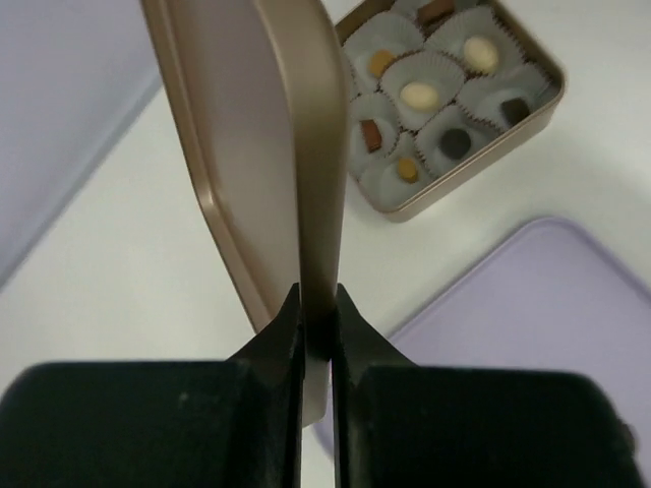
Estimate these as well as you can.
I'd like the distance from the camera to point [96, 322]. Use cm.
Somewhere near 50.5 cm.
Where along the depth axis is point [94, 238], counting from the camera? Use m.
About 0.521 m from the camera.
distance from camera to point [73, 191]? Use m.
The camera is 0.544 m from point [73, 191].
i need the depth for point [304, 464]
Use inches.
About 15.6 in.
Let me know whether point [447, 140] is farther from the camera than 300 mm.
Yes
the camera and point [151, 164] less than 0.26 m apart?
No
